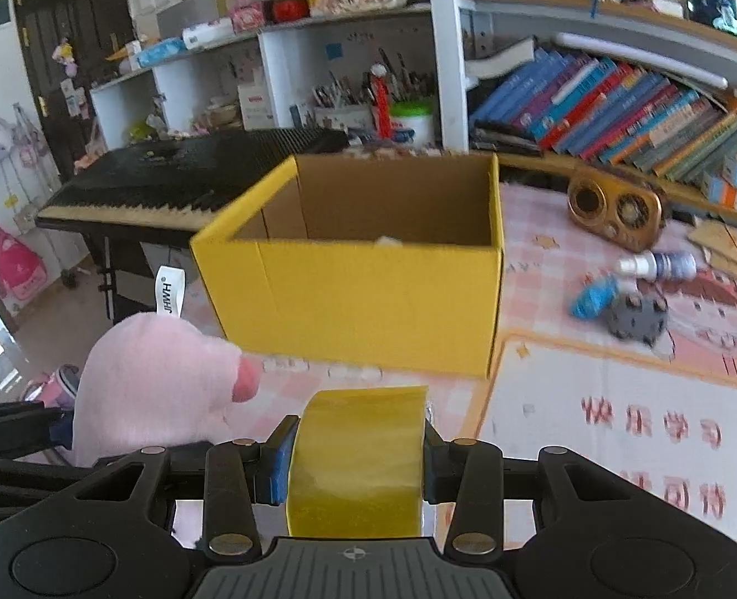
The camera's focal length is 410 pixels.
- What is the distance between the camera and the surface at <305, 160> in centimeters?
- 47.6cm.
- So which is further, the surface at <244, 209> or the surface at <672, 224>?
- The surface at <672, 224>.
- please estimate depth for the surface at <692, 468>
(in centimeters)
- 22.3cm.
